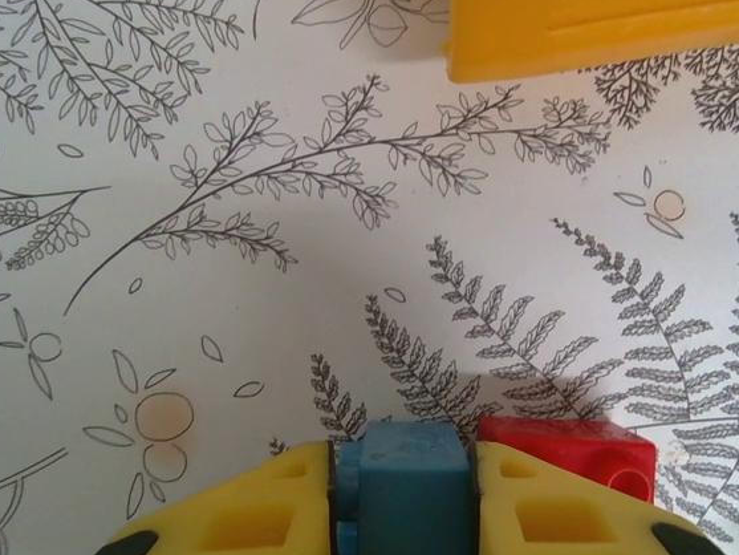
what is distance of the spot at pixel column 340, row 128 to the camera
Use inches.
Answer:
roughly 4.7 inches
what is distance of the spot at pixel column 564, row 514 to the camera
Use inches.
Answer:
roughly 2.7 inches
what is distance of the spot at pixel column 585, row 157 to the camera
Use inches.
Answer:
roughly 4.7 inches
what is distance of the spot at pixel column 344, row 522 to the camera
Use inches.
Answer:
roughly 3.3 inches
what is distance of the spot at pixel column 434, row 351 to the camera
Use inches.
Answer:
roughly 4.6 inches
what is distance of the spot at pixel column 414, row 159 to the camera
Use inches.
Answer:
roughly 4.7 inches
